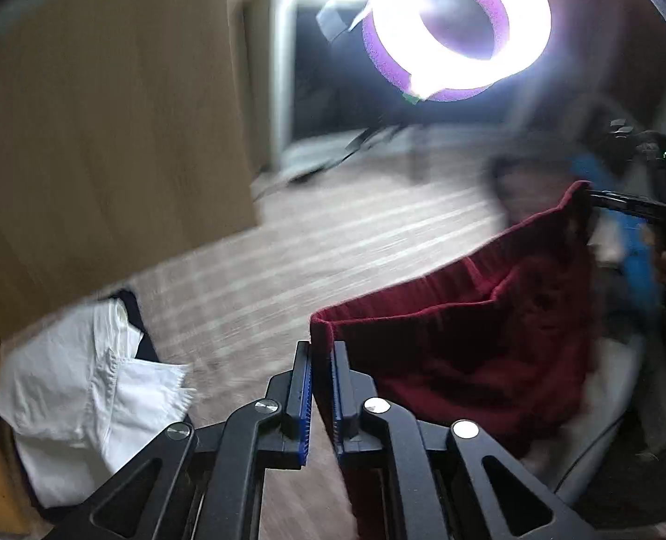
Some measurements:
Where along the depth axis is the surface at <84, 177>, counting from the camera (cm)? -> About 23.9 centimetres.
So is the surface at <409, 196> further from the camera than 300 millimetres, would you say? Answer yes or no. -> Yes.
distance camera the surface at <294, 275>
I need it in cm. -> About 37.9 centimetres.
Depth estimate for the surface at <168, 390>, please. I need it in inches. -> About 9.1 inches.
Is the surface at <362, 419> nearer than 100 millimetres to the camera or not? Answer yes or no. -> Yes.
